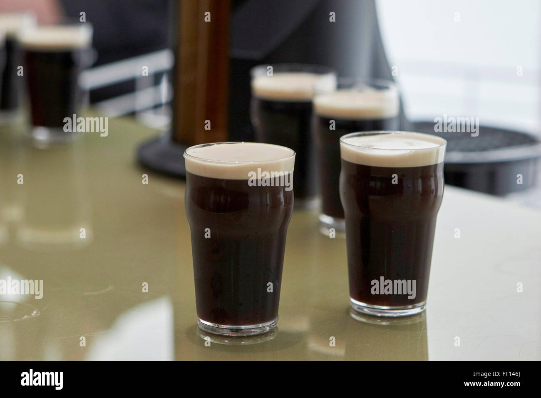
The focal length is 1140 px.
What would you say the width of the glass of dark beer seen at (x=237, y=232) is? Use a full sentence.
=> Width-wise, the glass of dark beer seen at (x=237, y=232) comes in at 2.6 inches.
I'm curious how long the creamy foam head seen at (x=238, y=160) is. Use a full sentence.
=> At its longest, the creamy foam head seen at (x=238, y=160) measures roughly 2.9 inches.
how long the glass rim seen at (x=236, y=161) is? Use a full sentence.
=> The span of the glass rim seen at (x=236, y=161) along its longest direction is 3.0 inches.
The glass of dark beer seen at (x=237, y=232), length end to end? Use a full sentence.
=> Based on the photo, the length of the glass of dark beer seen at (x=237, y=232) is estimated at 5.2 inches.
